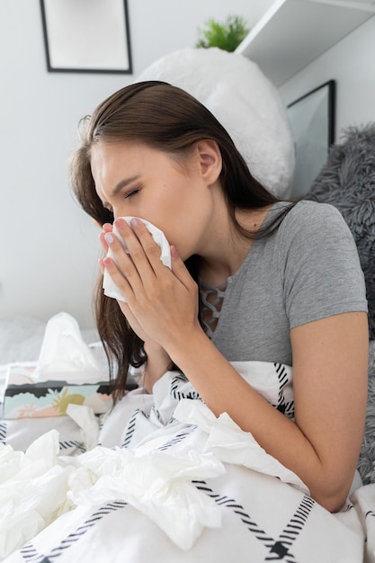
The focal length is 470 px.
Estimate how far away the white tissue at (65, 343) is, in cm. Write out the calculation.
Endpoints: (68, 314), (68, 383)
Real size: about 15.6 cm
Apparent size = 383 - 314 = 69 px
Distance = focal length * real size / apparent size = 470 * 15.6 / 69 = 106.3 cm
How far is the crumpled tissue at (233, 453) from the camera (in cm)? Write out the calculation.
Endpoints: (194, 401), (309, 494)
Real size: about 17.8 cm
Apparent size = sqrt((309 - 194)^2 + (494 - 401)^2) = 148 px
Distance = focal length * real size / apparent size = 470 * 17.8 / 148 = 56.5 cm
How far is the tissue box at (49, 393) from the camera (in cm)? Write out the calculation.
Endpoints: (4, 391), (109, 390)
Real size: about 22.3 cm
Apparent size = sqrt((109 - 4)^2 + (391 - 390)^2) = 105 px
Distance = focal length * real size / apparent size = 470 * 22.3 / 105 = 99.8 cm
